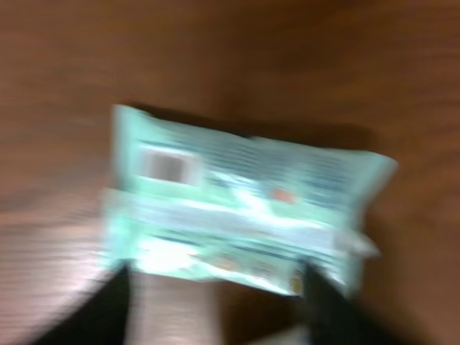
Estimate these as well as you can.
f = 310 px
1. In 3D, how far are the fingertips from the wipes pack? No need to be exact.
56 mm
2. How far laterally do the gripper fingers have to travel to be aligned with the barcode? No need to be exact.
20 mm to the left
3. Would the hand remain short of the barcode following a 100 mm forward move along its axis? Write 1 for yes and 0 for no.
0
